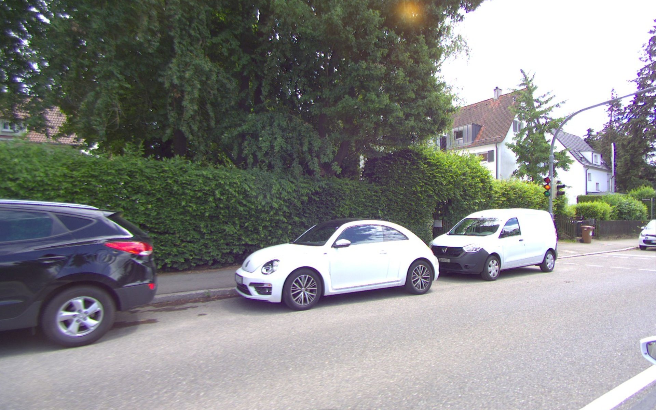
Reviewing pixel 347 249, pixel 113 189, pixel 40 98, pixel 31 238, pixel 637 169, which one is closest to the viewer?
pixel 31 238

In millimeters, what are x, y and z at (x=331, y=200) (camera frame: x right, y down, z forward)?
(47, -215, 10098)

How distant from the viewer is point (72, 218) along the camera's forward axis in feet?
13.6

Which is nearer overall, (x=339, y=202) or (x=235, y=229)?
(x=235, y=229)

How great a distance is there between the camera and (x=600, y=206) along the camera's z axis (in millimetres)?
22127

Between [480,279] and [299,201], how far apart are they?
16.8 ft

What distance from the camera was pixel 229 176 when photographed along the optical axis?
850 centimetres

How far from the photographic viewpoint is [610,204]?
23.6 m

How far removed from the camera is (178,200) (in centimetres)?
789

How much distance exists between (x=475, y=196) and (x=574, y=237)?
944 cm

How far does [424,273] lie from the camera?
22.2 ft

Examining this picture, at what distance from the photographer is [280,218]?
9.32 metres

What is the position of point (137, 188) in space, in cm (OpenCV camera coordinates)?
(-430, -41, 752)

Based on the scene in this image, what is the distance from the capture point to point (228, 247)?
342 inches

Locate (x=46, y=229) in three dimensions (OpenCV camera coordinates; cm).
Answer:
(-332, 25, 394)

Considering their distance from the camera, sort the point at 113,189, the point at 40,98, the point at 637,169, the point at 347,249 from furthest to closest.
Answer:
the point at 637,169 > the point at 40,98 > the point at 113,189 > the point at 347,249

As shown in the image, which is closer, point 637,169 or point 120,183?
point 120,183

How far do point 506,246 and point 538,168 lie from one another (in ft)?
64.8

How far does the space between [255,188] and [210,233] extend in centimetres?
156

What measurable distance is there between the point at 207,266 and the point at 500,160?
82.6 feet

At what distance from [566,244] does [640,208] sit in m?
20.6

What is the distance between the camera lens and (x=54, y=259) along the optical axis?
381 centimetres

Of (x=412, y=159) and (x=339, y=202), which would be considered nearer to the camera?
(x=339, y=202)
